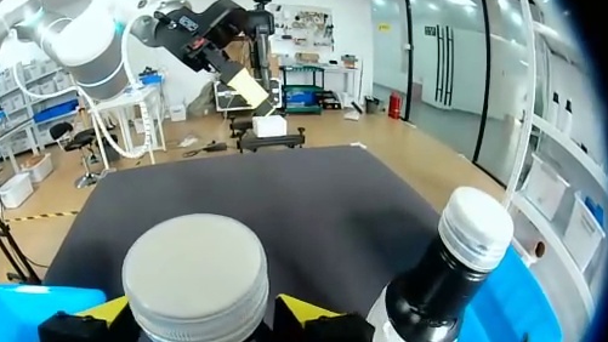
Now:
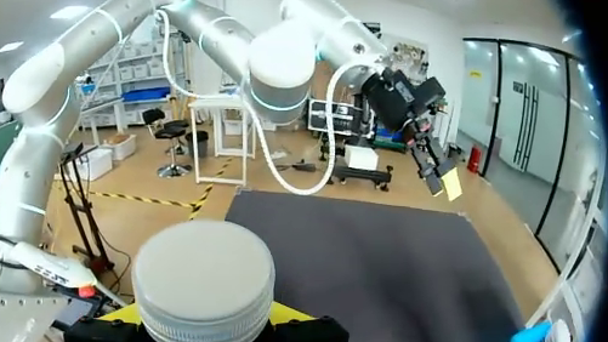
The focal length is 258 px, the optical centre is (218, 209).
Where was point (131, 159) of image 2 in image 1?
[50, 178]
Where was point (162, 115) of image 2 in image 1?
[69, 128]
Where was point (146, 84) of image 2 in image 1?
[56, 100]
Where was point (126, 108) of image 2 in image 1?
[40, 129]
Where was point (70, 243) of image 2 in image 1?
[5, 271]
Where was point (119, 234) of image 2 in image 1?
[46, 252]
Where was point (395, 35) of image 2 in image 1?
[296, 5]
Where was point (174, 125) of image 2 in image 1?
[83, 135]
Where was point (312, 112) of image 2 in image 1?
[218, 93]
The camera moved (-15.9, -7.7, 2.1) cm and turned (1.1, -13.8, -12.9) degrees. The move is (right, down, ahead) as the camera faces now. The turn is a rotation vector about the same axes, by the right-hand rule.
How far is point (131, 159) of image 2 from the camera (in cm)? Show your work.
Same point in image 1: (50, 178)
Lens distortion: too large to triangulate
Estimated depth ~ 286.9 cm
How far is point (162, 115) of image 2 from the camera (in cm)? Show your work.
Same point in image 1: (69, 128)
Lens distortion: too large to triangulate
Estimated depth ~ 238.9 cm
